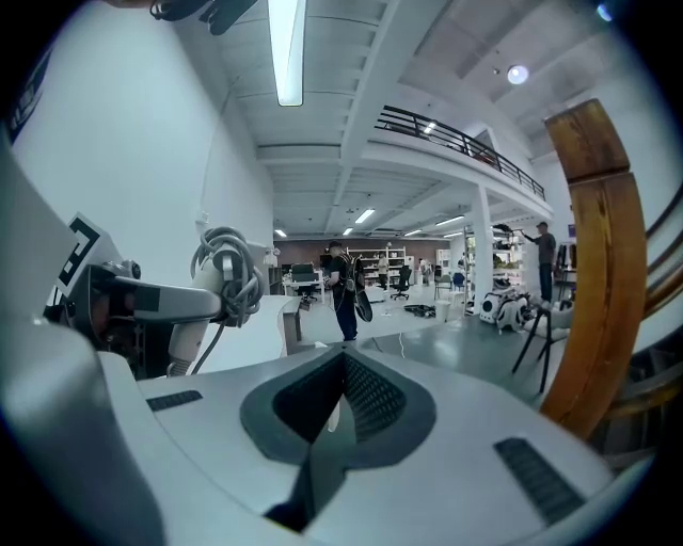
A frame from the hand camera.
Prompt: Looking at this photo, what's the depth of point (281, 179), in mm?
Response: 2533mm

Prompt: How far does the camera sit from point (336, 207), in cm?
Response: 371.7cm

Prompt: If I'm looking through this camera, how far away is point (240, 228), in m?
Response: 1.397m

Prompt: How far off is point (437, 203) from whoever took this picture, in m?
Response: 3.577m

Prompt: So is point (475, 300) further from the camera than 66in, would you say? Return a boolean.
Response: true

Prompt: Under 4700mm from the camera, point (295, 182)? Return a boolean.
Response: true

